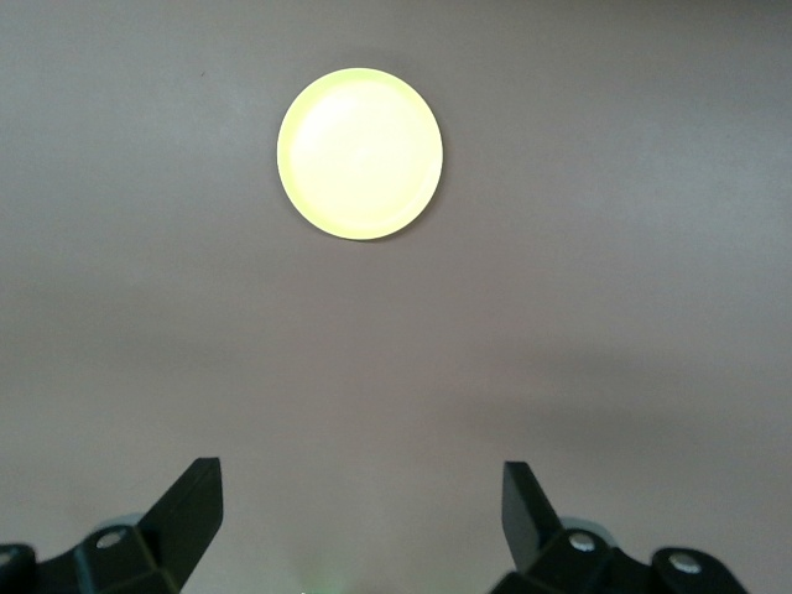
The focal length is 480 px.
What's the minimum gripper opening that fits around the yellow plate?

About 7.3 in.

